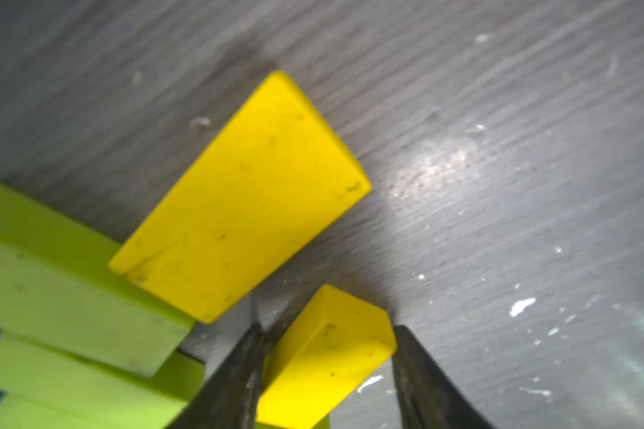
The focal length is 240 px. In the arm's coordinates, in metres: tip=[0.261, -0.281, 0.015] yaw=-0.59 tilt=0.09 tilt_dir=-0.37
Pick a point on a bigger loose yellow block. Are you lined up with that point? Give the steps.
Bigger loose yellow block: pixel (244, 199)
Spot straight below the gripper: (323, 341)
Offset right in the picture ~ -0.019 m
Offset up in the picture ~ 0.066 m
Picture right, in the arm's axes = (cos(yaw), sin(yaw)) = (cos(-0.59), sin(-0.59)) = (0.831, -0.556)
Picture up, in the arm's axes = (-sin(yaw), cos(yaw)) = (0.556, 0.831)
Move = offset right * picture right + offset up * picture up = -0.019 * (0.831, -0.556) + 0.066 * (0.556, 0.831) = (0.021, 0.065) m
Goal = tip + move = (0.261, -0.281) + (0.021, 0.065) = (0.282, -0.216) m
Length of the move = sqrt(0.021**2 + 0.065**2) = 0.068 m
Lined up (within 0.02 m)? 0.068 >= 0.02, so no
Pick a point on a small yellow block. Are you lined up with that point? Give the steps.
Small yellow block: pixel (327, 356)
Spot straight below the gripper: (323, 341)
Offset right in the picture ~ 0.000 m
Offset up in the picture ~ 0.013 m, ignoring height (the point only appears below the landing spot because of the viewpoint)
Picture right, in the arm's axes = (cos(yaw), sin(yaw)) = (cos(-0.59), sin(-0.59)) = (0.831, -0.556)
Picture up, in the arm's axes = (-sin(yaw), cos(yaw)) = (0.556, 0.831)
Move = offset right * picture right + offset up * picture up = 0.000 * (0.831, -0.556) + 0.013 * (0.556, 0.831) = (0.007, 0.011) m
Goal = tip + move = (0.261, -0.281) + (0.007, 0.011) = (0.268, -0.270) m
Length of the move = sqrt(0.007**2 + 0.011**2) = 0.013 m
Lined up (within 0.02 m)? 0.013 < 0.02, so yes
